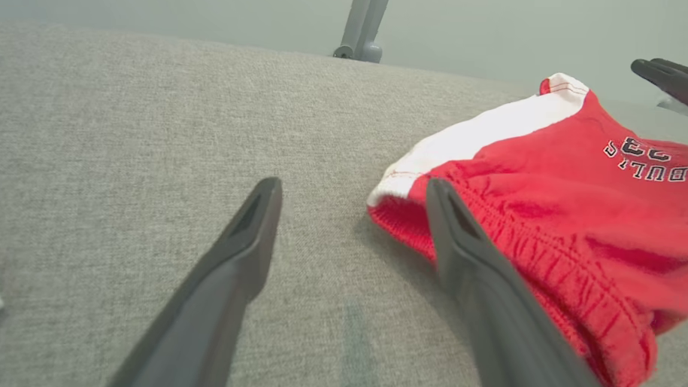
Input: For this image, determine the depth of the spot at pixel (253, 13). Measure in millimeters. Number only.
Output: 546
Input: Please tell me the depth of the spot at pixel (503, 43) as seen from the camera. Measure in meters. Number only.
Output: 0.726
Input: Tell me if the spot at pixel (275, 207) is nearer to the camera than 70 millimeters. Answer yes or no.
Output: no
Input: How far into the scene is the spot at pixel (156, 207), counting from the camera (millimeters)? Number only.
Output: 153
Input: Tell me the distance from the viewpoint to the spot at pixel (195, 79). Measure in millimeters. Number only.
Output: 225
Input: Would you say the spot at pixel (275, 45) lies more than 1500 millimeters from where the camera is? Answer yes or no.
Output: no
